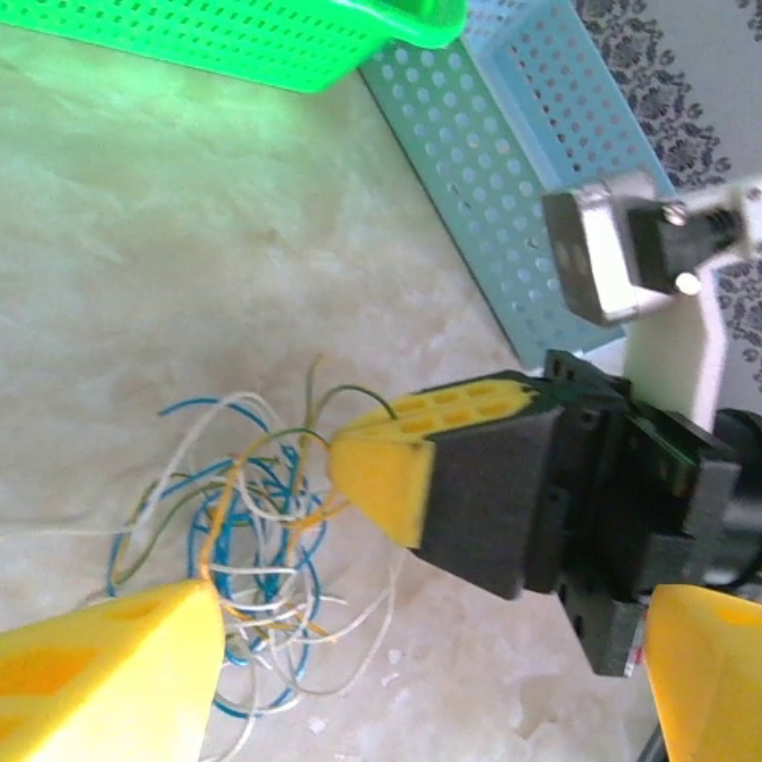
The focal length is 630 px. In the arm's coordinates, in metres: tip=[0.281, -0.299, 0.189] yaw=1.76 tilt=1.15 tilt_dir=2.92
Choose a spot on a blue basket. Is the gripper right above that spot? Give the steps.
Blue basket: pixel (480, 154)
Spot straight below the gripper: (87, 685)
Offset right in the picture ~ 0.129 m
Offset up in the picture ~ 0.304 m
Picture right, in the arm's axes = (cos(yaw), sin(yaw)) = (cos(1.76), sin(1.76)) = (-0.188, 0.982)
Picture up, in the arm's axes = (-sin(yaw), cos(yaw)) = (-0.982, -0.188)
Move = offset right * picture right + offset up * picture up = 0.129 * (-0.188, 0.982) + 0.304 * (-0.982, -0.188) = (-0.323, 0.070) m
Goal = tip + move = (0.281, -0.299) + (-0.323, 0.070) = (-0.042, -0.229) m
Distance to move = sqrt((-0.323)**2 + 0.070**2) = 0.330 m
Lined up (within 0.02 m)? 0.330 >= 0.02, so no
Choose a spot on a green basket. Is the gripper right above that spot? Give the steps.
Green basket: pixel (283, 43)
Spot straight below the gripper: (87, 685)
Offset right in the picture ~ -0.002 m
Offset up in the picture ~ 0.293 m
Picture right, in the arm's axes = (cos(yaw), sin(yaw)) = (cos(1.76), sin(1.76)) = (-0.188, 0.982)
Picture up, in the arm's axes = (-sin(yaw), cos(yaw)) = (-0.982, -0.188)
Move = offset right * picture right + offset up * picture up = -0.002 * (-0.188, 0.982) + 0.293 * (-0.982, -0.188) = (-0.287, -0.057) m
Goal = tip + move = (0.281, -0.299) + (-0.287, -0.057) = (-0.006, -0.356) m
Distance to move = sqrt((-0.287)**2 + (-0.057)**2) = 0.293 m
Lined up (within 0.02 m)? 0.293 >= 0.02, so no
